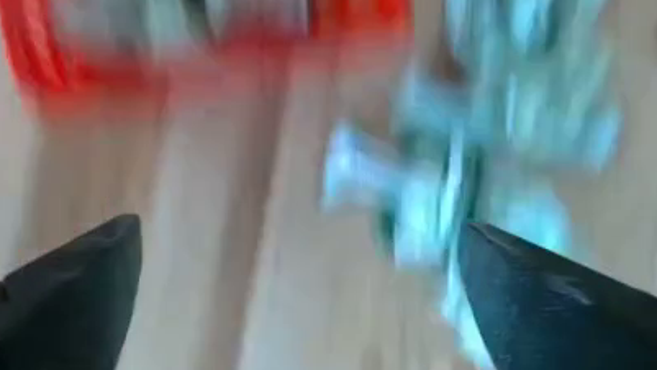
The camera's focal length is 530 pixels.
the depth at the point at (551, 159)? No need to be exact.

approx. 0.24 meters

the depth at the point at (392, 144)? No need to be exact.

approx. 0.21 meters

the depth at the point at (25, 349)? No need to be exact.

approx. 0.06 meters

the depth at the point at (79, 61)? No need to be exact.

approx. 0.15 meters

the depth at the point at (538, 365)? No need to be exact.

approx. 0.09 meters

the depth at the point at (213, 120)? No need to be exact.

approx. 0.19 meters

